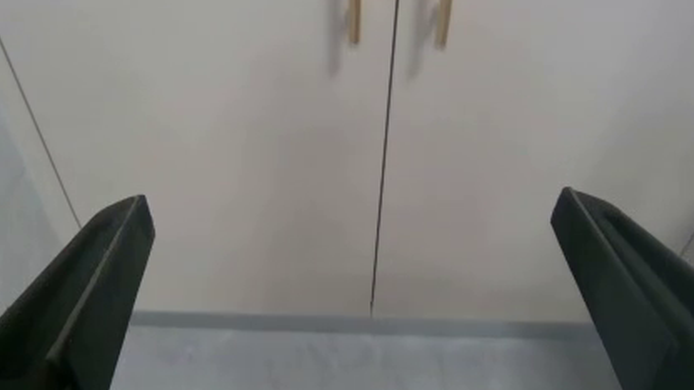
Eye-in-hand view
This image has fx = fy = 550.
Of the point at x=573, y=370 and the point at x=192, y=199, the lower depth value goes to the point at x=192, y=199.
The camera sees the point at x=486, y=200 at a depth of 66.6 centimeters.
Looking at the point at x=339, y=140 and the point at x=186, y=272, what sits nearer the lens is the point at x=339, y=140.
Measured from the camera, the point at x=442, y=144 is 61.1 centimeters away.
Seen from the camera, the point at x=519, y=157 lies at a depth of 62.2 centimeters.
